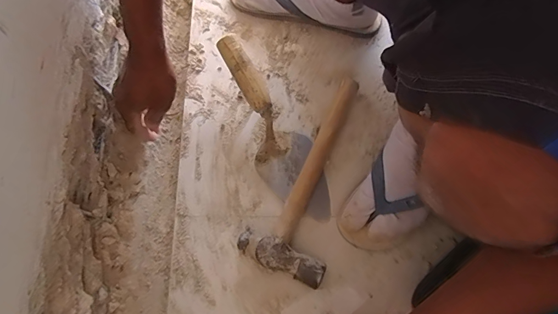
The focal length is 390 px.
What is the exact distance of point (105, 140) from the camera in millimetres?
514

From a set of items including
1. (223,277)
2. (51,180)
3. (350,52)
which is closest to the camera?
(51,180)

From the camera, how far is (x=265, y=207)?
55.5cm

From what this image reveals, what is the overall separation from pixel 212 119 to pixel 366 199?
0.261 m

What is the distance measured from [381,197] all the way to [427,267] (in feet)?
0.407

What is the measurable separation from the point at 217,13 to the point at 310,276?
0.463 meters

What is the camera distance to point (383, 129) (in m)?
0.608

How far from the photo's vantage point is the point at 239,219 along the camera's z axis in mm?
547

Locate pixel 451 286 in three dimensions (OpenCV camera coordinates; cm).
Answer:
(17.8, 13.3, 39.8)

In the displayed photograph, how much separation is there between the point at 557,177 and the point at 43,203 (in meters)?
0.365

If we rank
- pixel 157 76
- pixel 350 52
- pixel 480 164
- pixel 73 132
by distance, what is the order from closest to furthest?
pixel 480 164, pixel 73 132, pixel 157 76, pixel 350 52

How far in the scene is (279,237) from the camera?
511 mm

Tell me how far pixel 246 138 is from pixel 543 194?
471mm

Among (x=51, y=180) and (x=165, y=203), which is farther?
(x=165, y=203)

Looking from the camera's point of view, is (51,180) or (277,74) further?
(277,74)

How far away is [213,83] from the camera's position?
0.623 metres

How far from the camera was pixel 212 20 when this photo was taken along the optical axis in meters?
0.667

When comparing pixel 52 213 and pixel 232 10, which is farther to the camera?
pixel 232 10

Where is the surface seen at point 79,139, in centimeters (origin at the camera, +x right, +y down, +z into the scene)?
(-20.4, -1.8, 39.7)

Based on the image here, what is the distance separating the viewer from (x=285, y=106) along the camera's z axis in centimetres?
61.5

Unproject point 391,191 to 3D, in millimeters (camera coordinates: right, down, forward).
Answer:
(154, 48, 527)

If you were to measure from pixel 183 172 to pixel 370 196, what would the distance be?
0.271 metres

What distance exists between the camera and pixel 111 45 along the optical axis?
0.543m
